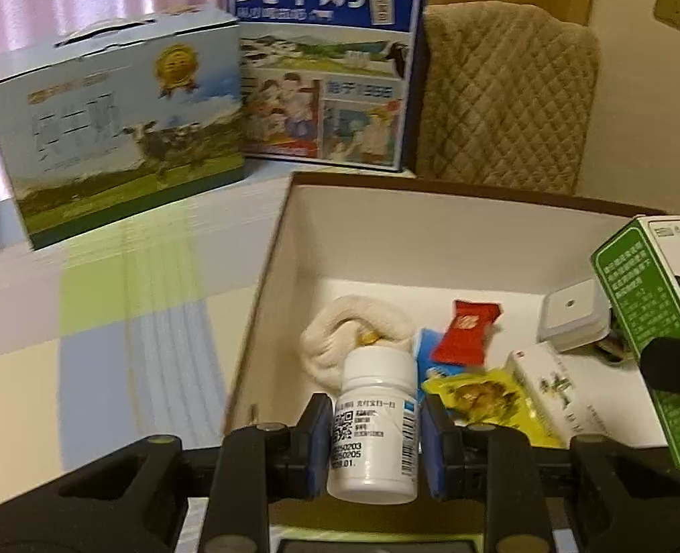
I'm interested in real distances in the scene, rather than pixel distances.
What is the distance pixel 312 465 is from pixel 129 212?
1.658ft

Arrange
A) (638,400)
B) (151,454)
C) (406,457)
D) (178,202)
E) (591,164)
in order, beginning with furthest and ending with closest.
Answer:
1. (591,164)
2. (178,202)
3. (638,400)
4. (406,457)
5. (151,454)

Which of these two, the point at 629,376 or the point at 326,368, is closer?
the point at 326,368

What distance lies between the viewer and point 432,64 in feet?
2.126

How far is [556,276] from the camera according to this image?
1.485 ft

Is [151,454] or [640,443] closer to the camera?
[151,454]

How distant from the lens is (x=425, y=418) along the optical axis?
0.135 meters

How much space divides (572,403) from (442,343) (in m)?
0.118

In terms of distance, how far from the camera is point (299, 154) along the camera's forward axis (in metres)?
0.631

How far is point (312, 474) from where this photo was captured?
10.7 cm

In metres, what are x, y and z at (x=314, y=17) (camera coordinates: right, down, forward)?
(-0.033, -0.291, 0.509)

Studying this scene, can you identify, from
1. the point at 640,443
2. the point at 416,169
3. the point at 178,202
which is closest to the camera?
the point at 640,443

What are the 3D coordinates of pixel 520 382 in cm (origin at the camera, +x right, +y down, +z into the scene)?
(14.3, 8.4, 37.5)

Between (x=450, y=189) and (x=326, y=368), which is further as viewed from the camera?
(x=450, y=189)

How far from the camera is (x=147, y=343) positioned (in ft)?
1.356

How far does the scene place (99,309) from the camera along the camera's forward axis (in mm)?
438

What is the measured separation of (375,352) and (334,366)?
199 mm

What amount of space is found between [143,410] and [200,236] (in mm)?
217

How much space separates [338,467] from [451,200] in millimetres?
311

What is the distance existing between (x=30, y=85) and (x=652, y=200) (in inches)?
37.47

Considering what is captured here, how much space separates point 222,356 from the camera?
409 millimetres

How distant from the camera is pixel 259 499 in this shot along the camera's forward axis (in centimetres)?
7.5

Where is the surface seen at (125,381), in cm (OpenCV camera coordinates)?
(-17.9, 8.6, 38.3)
